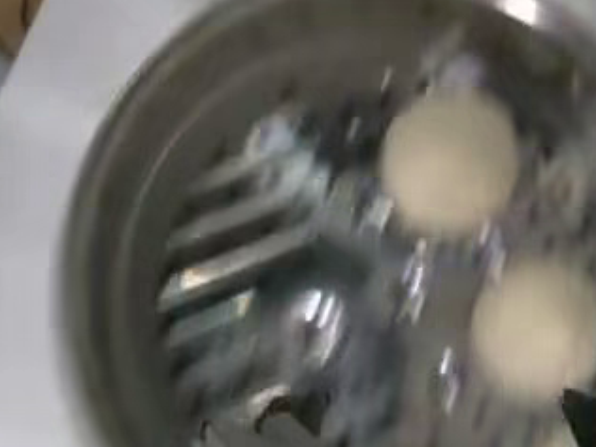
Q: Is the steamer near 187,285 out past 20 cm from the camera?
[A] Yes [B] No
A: A
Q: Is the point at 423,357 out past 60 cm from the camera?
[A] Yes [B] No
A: B
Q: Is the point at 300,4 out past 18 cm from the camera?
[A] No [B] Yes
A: B
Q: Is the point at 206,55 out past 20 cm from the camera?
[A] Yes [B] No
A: A
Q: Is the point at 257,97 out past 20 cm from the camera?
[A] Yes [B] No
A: A
